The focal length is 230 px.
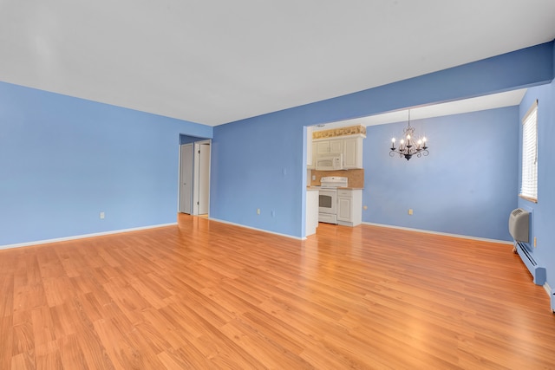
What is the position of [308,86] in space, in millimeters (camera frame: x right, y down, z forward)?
(467, -1498, 3453)

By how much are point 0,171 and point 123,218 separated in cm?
183

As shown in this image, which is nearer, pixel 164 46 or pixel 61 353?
pixel 61 353

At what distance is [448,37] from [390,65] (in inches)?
24.0

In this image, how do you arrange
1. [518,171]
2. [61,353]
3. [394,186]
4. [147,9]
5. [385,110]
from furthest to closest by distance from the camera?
[394,186] > [518,171] > [385,110] > [147,9] > [61,353]

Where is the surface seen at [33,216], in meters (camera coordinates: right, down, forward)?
(-3.97, 0.51, 3.71)

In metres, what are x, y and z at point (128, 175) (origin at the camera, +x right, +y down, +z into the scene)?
(-3.08, -0.20, 4.72)

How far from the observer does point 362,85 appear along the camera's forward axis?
3352mm

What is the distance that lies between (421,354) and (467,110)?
16.6 feet

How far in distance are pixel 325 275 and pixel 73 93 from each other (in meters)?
4.96

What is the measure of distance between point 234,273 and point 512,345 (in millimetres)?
2449

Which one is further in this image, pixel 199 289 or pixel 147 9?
pixel 199 289

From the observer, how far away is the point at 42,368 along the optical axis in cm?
133

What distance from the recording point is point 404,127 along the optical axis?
18.3 feet

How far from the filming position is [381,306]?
208 cm

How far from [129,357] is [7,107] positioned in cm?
445

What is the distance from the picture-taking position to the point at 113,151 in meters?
4.49

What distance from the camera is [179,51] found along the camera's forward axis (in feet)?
8.34

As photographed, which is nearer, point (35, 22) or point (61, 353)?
point (61, 353)

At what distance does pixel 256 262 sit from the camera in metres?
3.12

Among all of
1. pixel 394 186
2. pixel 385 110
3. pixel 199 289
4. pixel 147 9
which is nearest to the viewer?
pixel 147 9

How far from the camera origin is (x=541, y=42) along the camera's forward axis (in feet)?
7.56

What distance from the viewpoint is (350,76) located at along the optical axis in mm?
3082
